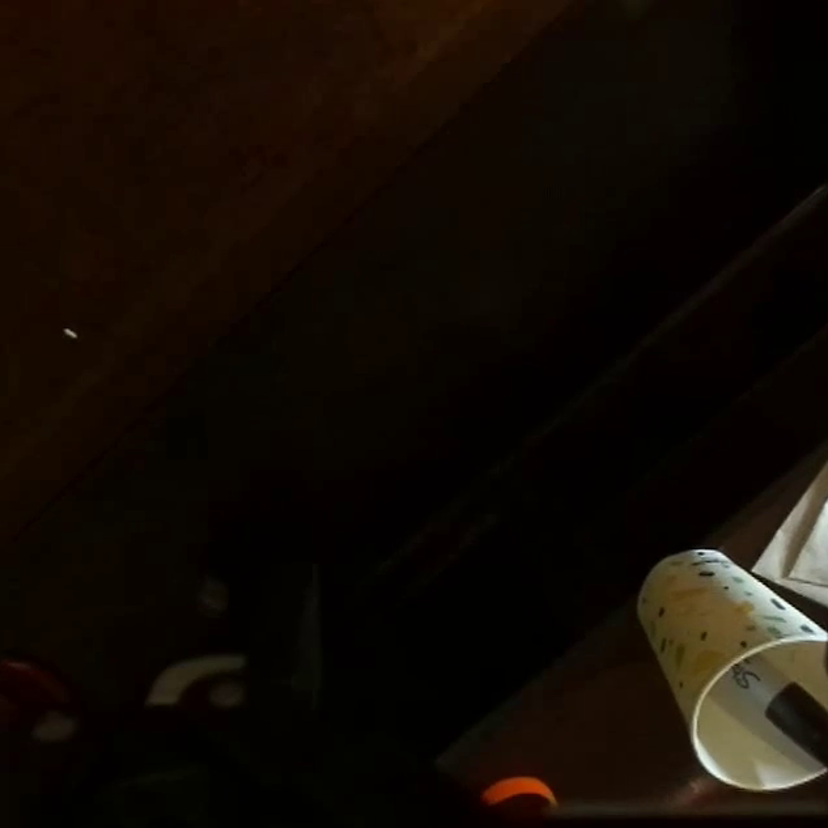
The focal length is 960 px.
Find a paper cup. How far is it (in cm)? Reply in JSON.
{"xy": [737, 644], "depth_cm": 43.3}
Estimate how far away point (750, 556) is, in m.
0.536
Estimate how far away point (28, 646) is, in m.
0.781
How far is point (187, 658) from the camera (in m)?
0.804
